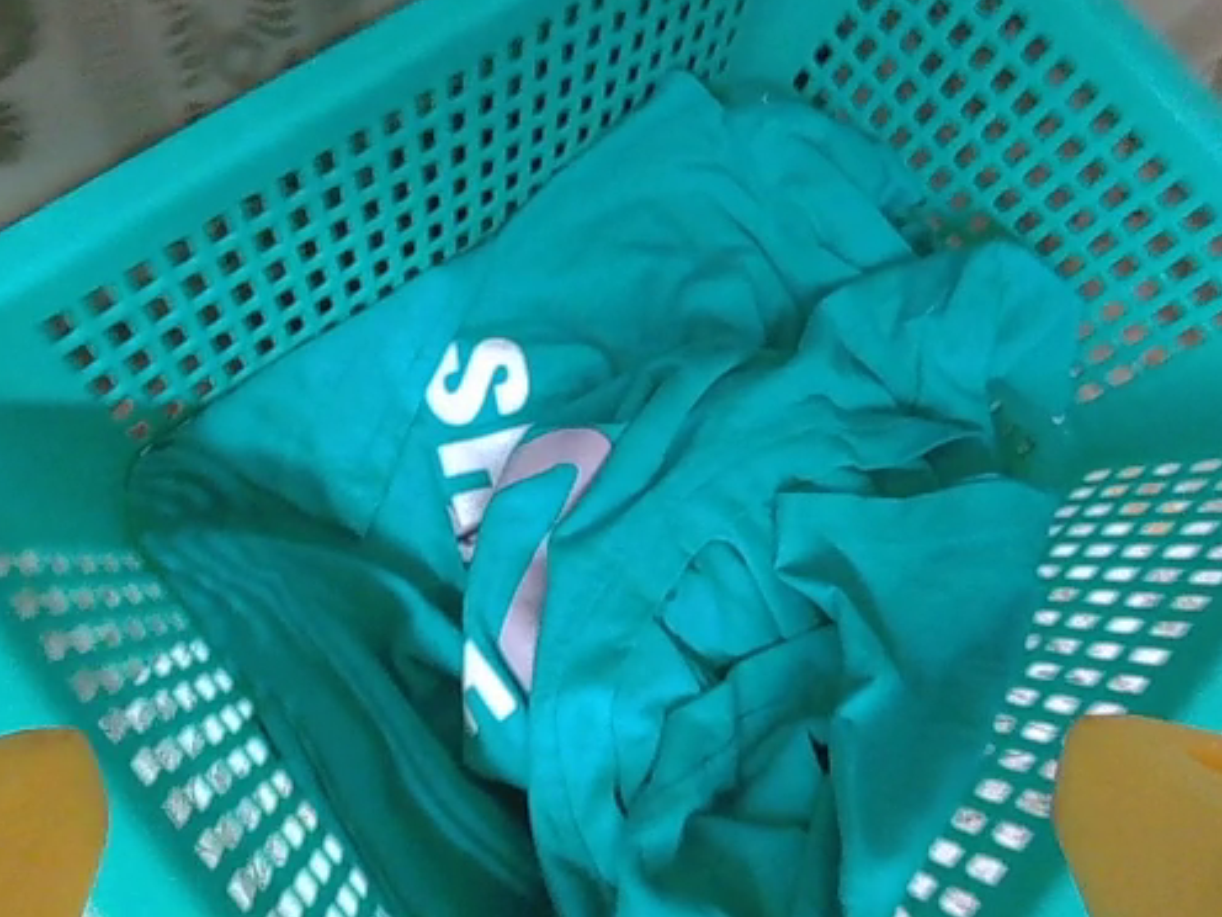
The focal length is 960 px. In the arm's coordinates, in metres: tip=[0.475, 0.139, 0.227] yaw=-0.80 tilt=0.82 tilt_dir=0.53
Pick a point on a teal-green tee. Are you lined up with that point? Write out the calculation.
Teal-green tee: at (750, 563)
Going straight down, the gripper lands at: (407, 758)
Offset right in the image ≈ 0.097 m
Offset up in the image ≈ 0.054 m
Image right, in the arm's axes = (cos(yaw), sin(yaw)) = (cos(-0.80), sin(-0.80)) = (0.697, -0.717)
Image up, in the arm's axes = (-sin(yaw), cos(yaw)) = (0.717, 0.697)
Move = offset right × image right + offset up × image up = 0.097 × (0.697, -0.717) + 0.054 × (0.717, 0.697) = (0.106, -0.032) m
Target = tip + move = (0.475, 0.139) + (0.106, -0.032) = (0.581, 0.107) m
Distance to move = √(0.106² + (-0.032)²) = 0.111 m
Lined up (within 0.02 m)? 0.111 ≥ 0.02, so no
